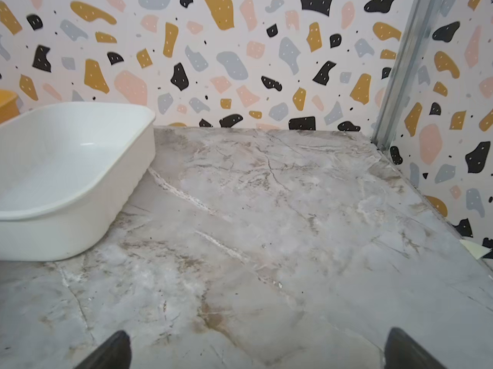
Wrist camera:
On which side, left or right, of the fingers is the white plastic tub located at (25, 194)? Left.
how much further forward from fingertips to the white plastic tub located at (25, 194) 22 centimetres.
